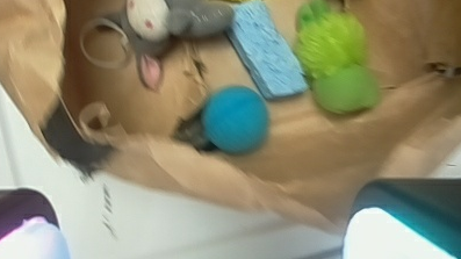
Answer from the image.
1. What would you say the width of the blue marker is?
No blue marker in view
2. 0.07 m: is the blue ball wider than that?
No
